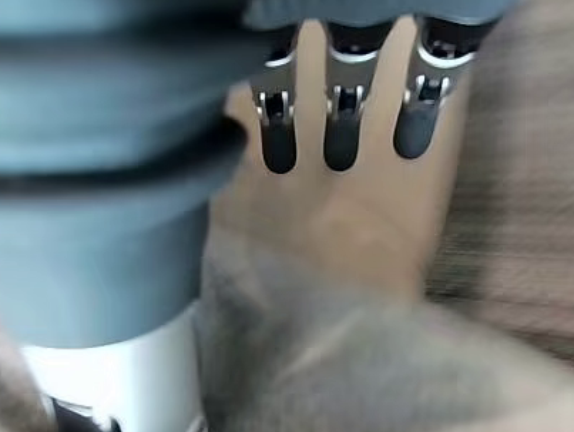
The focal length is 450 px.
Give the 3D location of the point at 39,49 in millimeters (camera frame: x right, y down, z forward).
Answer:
(-25, -17, 46)

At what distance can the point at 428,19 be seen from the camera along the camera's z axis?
11.8 cm

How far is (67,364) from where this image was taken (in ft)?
0.216

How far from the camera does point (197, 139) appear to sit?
6.2 cm

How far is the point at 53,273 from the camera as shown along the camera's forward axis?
0.188 feet

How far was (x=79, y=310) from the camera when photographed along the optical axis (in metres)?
0.061

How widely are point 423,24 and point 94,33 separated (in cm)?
9.9

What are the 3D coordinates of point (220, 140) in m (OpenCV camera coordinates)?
(-0.010, -0.011, 0.067)

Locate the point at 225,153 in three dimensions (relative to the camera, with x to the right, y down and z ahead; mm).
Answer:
(-9, -9, 68)

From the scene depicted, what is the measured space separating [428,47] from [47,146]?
11.9 cm

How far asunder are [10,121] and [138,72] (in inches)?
0.60

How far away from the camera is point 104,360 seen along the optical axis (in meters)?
0.066

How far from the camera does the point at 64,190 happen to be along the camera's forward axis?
0.175ft

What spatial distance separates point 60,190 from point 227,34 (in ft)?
0.093

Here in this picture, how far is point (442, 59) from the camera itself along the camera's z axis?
0.471 feet

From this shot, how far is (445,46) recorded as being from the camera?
13.8cm
